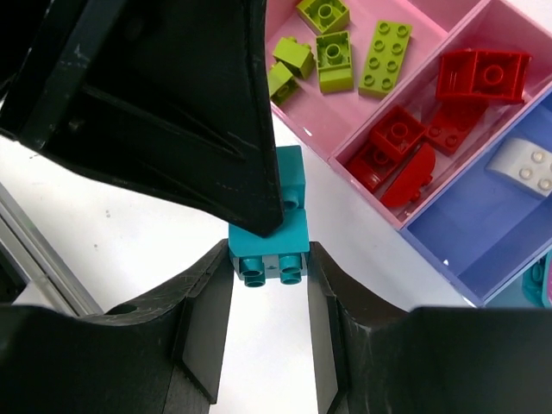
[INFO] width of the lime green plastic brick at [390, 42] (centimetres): 3.0
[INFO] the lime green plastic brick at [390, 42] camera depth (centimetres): 29.9
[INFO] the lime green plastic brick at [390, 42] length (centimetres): 6.6
